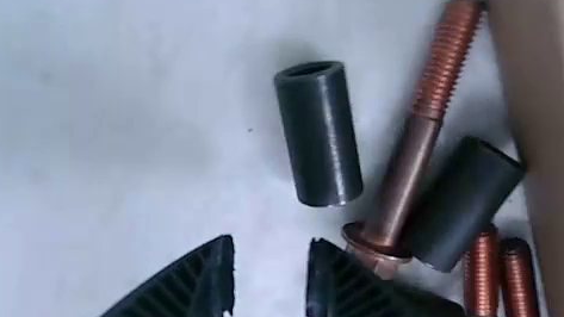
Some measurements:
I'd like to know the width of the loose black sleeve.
17 millimetres or so.
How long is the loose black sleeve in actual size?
It's 37 millimetres long.
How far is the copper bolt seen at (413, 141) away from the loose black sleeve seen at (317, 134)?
It comes to 28 millimetres.
